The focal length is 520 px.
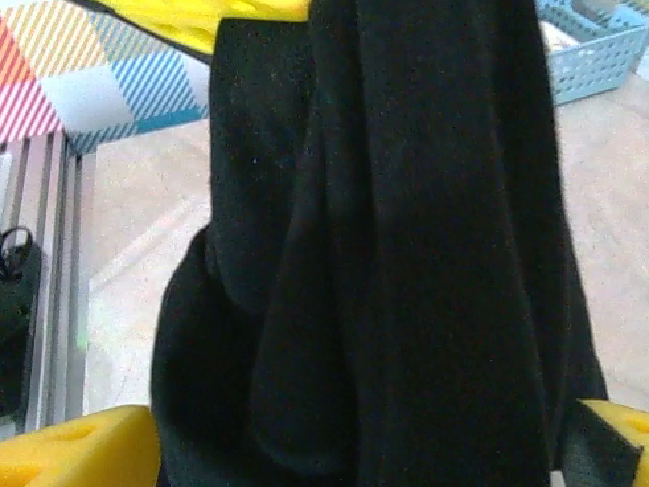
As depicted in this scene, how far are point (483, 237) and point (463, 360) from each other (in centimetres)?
1.7

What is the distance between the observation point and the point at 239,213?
8.8 centimetres

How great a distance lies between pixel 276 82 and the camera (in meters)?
0.078

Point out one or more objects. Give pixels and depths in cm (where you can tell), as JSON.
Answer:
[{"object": "basket", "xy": [590, 36]}, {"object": "black cloth", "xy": [398, 249], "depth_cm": 6.7}]

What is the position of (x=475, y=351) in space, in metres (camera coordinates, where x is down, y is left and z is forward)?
(0.014, -0.020, 0.068)

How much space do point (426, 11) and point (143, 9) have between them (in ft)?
0.160

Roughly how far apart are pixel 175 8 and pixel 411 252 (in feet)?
0.171

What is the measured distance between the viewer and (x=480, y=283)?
0.067 meters

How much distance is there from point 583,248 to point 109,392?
0.440 metres

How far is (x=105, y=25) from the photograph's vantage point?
0.625m

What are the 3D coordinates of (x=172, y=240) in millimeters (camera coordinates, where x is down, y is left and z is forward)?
(-4, 156, 543)

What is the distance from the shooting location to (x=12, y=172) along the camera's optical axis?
649mm

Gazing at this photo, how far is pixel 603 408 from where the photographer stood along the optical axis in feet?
0.270

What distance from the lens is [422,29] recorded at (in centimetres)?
6.3

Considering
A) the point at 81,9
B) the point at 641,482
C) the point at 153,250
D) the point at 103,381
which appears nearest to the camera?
the point at 641,482

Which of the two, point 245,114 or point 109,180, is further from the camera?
point 109,180

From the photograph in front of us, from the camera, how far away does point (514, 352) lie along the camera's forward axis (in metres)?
0.068

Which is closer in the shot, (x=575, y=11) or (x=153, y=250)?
(x=153, y=250)
